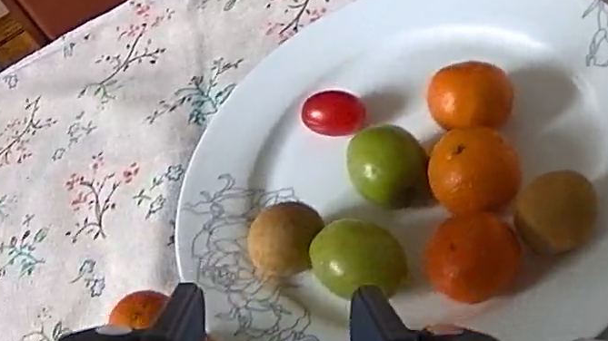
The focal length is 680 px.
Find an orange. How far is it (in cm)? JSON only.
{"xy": [473, 172], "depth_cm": 21.8}
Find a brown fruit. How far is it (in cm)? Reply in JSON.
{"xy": [554, 213], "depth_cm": 19.7}
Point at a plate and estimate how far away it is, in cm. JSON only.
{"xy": [600, 107], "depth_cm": 23.5}
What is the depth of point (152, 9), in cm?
42.4
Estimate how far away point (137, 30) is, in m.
0.422
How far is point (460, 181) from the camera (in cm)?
22.0
